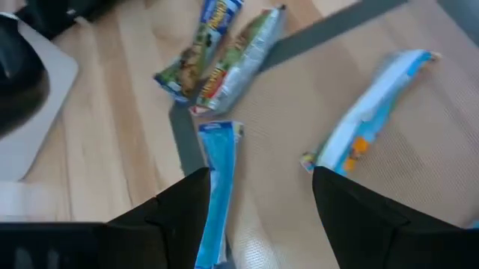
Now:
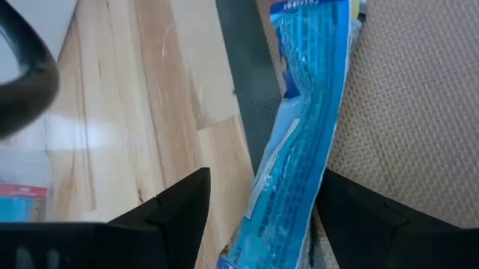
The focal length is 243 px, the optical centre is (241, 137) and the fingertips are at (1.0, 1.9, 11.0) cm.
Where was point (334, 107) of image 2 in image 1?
[230, 176]
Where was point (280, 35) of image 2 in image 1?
[204, 142]
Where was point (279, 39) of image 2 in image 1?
[204, 144]
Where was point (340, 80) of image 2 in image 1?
[232, 163]
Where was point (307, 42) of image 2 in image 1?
[217, 147]
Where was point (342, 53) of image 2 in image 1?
[232, 150]
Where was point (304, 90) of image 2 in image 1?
[216, 168]
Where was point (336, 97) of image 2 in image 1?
[230, 171]
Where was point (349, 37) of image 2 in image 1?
[234, 142]
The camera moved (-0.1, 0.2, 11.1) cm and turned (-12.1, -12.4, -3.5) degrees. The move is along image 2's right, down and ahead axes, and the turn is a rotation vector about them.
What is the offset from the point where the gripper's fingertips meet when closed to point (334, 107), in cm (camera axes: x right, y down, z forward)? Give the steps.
Same point in image 1: (230, 176)
Lens distortion: small
With the camera's turn undone = (230, 176) rotated by (12.1, 12.4, 3.5) degrees = (282, 125)
Parallax in x = 282 - 334 = -52 px
Pixels from centre = 282 - 241 = 41 px
Depth = (focal length * move right - pixels from centre * move ahead) / parallax = (243 * (-0.1) - 41 * 11.1) / (-52) = (-24.3 - 455.1) / (-52) = -479.4 / (-52) = 9.2 cm
Right of the camera = (x - centre x) * depth / focal length = (334 - 241) * 9.2 / 243 = 3.5 cm
Down from the camera = (y - centre y) * depth / focal length = (107 - 137) * 9.2 / 243 = -1.1 cm
From the fingertips = (right, down, depth) - fingertips = (3.5, -1.1, 9.2) - (1.0, 1.9, 11.0) = (2.5, -3.0, -1.8) cm
If I closed now, would that point be between the fingertips? no
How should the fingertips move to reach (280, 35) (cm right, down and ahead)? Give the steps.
Same point in image 1: (204, 142)
Lens distortion: small
With the camera's turn undone = (204, 142) rotated by (12.1, 12.4, 3.5) degrees = (258, 89)
Parallax in y = 89 - 35 = 54 px
Pixels from centre = 89 - 137 = -48 px
Depth = (focal length * move down - pixels from centre * move ahead) / parallax = (243 * 0.2 - (-48) * 11.1) / 54 = (48.6 - (-532.8)) / 54 = 581.4 / 54 = 10.8 cm
Right of the camera = (x - centre x) * depth / focal length = (280 - 241) * 10.8 / 243 = 1.7 cm
Down from the camera = (y - centre y) * depth / focal length = (35 - 137) * 10.8 / 243 = -4.5 cm
From the fingertips = (right, down, depth) - fingertips = (1.7, -4.5, 10.8) - (1.0, 1.9, 11.0) = (0.7, -6.4, -0.2) cm
If I closed now, would that point be between the fingertips? no
